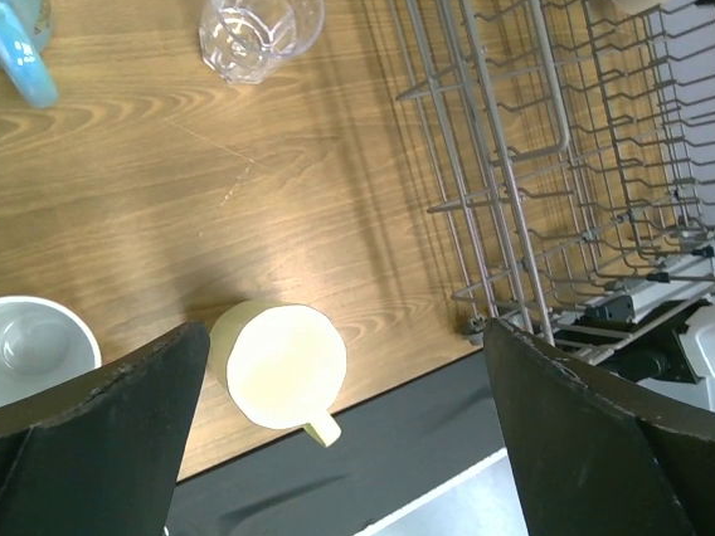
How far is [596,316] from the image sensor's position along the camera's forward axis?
503 mm

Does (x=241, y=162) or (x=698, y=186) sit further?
(x=698, y=186)

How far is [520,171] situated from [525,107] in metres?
0.073

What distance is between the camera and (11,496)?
0.063 meters

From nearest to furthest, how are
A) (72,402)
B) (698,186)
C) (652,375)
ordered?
(72,402), (652,375), (698,186)

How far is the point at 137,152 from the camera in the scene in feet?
1.247

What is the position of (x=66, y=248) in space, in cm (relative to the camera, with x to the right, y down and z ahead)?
(-21.7, -1.5, 35.8)

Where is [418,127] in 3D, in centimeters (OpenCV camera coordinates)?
(6.2, -14.5, 50.3)

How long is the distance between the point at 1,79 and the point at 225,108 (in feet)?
0.519

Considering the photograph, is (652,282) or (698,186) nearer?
(652,282)

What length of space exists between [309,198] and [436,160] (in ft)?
0.491

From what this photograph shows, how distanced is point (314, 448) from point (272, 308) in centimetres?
19.4

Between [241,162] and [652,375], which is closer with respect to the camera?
[241,162]

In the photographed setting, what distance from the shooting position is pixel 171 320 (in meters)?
0.393

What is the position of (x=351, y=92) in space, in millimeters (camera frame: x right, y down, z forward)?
(-6, -168, 467)

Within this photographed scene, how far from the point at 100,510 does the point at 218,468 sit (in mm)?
355

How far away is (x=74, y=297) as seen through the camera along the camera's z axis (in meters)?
0.361

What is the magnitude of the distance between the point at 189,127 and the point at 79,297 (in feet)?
0.521

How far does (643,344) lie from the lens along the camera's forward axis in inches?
19.86

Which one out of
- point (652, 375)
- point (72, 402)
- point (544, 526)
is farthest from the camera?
point (652, 375)

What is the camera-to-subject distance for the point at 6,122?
34.0 cm

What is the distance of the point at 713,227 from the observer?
63.0 centimetres

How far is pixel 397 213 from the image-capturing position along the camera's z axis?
49.2 centimetres
